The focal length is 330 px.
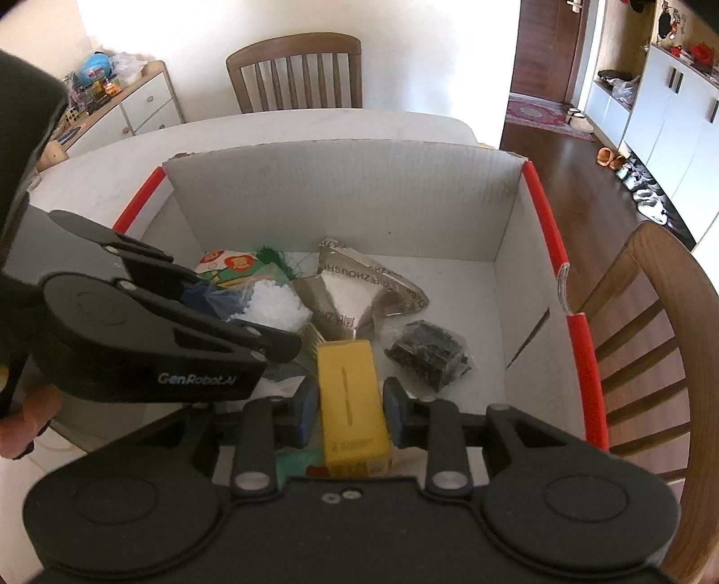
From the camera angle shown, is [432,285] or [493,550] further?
[432,285]

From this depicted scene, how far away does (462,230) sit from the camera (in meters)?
0.248

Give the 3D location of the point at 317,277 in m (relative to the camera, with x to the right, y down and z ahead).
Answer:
(-0.022, -0.019, 0.214)

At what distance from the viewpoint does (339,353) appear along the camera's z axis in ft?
0.469

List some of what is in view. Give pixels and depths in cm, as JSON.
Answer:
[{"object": "box", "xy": [588, 382], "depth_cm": 10.7}, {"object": "yellow carton", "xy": [353, 400], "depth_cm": 13.0}]

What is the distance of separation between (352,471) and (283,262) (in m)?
0.199

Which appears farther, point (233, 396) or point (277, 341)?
point (277, 341)

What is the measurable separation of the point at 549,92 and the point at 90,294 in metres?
3.156

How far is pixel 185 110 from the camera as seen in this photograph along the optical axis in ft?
3.539

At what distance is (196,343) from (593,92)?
300.6 centimetres

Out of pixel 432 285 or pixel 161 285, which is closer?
pixel 161 285

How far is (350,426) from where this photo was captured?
12.3cm

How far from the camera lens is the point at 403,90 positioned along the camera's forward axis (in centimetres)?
99.6

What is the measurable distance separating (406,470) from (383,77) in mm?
1187

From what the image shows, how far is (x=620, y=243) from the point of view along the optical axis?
49.39 inches

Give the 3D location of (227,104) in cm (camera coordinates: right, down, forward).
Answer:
(-49.1, -79.1, 106.8)

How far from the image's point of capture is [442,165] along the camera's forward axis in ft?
0.671

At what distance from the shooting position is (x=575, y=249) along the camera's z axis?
1250 mm
